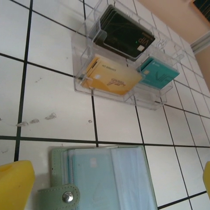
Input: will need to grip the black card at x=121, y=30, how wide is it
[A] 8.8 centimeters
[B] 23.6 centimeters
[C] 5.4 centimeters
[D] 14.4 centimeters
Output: [C] 5.4 centimeters
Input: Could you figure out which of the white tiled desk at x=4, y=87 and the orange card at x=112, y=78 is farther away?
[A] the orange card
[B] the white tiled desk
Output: [A] the orange card
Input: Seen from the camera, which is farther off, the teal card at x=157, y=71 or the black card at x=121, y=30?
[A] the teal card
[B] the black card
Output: [A] the teal card
